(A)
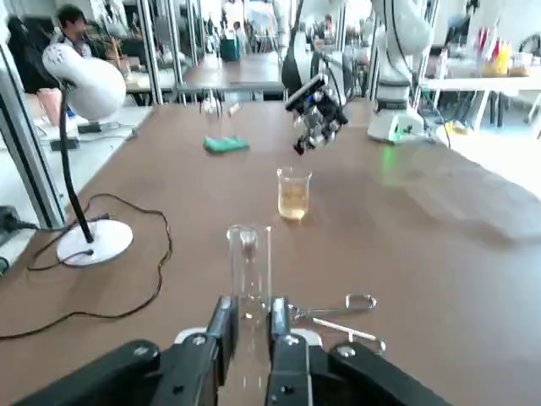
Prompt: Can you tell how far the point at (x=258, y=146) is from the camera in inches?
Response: 46.0

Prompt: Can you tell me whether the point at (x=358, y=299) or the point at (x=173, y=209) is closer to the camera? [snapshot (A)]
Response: point at (x=358, y=299)

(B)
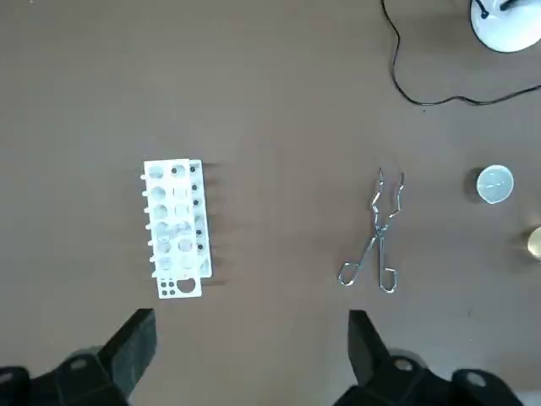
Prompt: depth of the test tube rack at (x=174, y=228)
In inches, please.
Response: 20.3

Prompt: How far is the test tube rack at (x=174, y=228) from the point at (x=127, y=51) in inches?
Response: 12.7

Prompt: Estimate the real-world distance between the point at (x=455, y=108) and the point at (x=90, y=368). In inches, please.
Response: 25.9

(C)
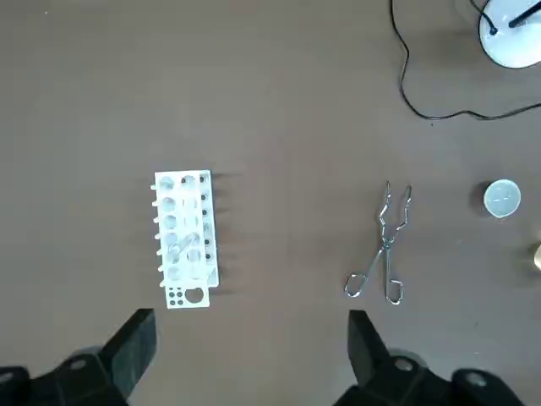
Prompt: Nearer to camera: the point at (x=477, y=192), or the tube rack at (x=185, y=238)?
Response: tube rack at (x=185, y=238)

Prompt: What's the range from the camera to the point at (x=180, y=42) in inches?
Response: 22.5

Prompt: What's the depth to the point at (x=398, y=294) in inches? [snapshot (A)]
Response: 21.1

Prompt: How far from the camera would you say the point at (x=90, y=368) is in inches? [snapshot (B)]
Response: 3.7

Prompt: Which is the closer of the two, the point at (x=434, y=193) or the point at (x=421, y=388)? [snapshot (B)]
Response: point at (x=421, y=388)

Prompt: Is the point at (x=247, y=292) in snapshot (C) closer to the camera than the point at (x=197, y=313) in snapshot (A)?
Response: no

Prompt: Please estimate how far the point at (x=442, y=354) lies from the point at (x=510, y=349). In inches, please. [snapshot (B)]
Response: 5.3

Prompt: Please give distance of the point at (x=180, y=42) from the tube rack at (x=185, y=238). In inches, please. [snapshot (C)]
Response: 13.5

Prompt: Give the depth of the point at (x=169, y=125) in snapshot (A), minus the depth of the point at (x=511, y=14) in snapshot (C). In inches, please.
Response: 33.6

